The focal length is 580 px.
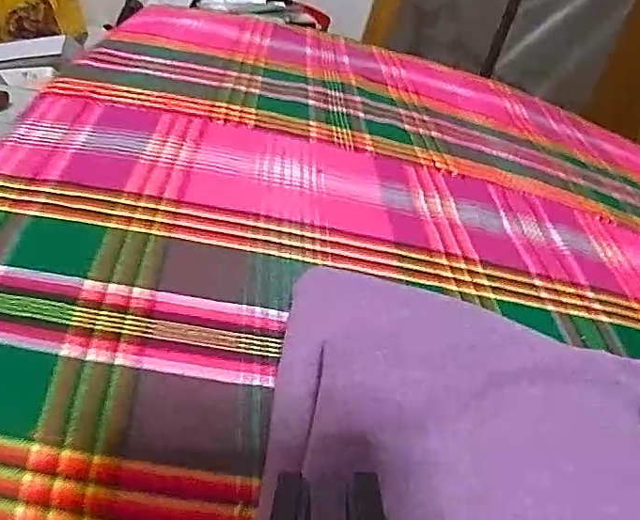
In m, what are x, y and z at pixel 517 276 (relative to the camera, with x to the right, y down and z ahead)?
(0.103, 0.007, 0.289)

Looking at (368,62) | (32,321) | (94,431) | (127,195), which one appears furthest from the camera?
(368,62)

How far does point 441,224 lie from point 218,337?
0.518 ft

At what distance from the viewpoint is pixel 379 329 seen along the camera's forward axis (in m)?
0.20

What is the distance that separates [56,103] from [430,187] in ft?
0.77

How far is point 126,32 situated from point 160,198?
0.945 ft

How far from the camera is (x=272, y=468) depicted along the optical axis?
0.15 metres

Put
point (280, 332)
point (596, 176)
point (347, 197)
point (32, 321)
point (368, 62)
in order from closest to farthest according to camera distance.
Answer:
point (32, 321) < point (280, 332) < point (347, 197) < point (596, 176) < point (368, 62)

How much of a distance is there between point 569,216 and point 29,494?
0.37m

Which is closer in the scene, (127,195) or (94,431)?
(94,431)

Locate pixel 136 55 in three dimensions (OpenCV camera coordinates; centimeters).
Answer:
(-14.3, -16.3, 41.6)

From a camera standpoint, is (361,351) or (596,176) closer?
(361,351)

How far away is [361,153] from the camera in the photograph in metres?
0.36

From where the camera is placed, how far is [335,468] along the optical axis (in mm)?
149

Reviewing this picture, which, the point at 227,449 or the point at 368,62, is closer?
the point at 227,449

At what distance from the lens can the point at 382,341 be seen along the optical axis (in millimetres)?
195

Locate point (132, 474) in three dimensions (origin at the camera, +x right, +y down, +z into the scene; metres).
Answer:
(-0.053, 0.059, 0.146)

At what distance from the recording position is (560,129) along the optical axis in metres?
0.58

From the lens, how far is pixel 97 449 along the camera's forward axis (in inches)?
5.85

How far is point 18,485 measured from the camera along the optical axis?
0.13 meters

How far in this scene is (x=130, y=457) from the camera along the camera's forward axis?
15.0 cm

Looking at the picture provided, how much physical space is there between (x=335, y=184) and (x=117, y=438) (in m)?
0.20

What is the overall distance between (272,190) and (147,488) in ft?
0.59
